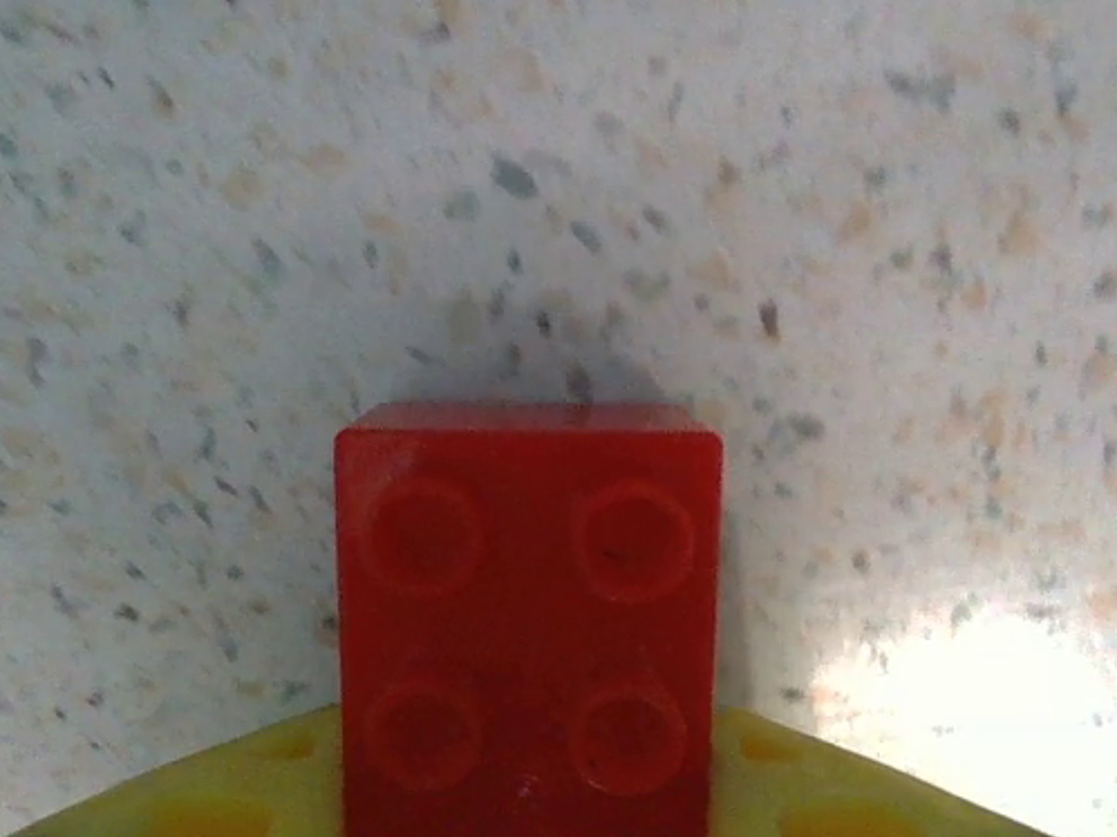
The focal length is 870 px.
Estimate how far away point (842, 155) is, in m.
0.085
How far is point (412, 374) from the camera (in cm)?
9.1
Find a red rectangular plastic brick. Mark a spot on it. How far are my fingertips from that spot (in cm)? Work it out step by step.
Where the fingertips would meet: pixel (524, 757), depth ≈ 9.3 cm
Red rectangular plastic brick: pixel (529, 549), depth ≈ 6.9 cm
Forward = object depth − fingertip depth = 6.9 − 9.3 = -2.4 cm
Right of the fingertips ≈ 0.0 cm
Down from the fingertips ≈ -2.5 cm
Distance = √(forward² + right² + down²) = √((-2.4)² + 0.0² + (-2.5)²) = 3.5 cm
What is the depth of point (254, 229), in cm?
8.9
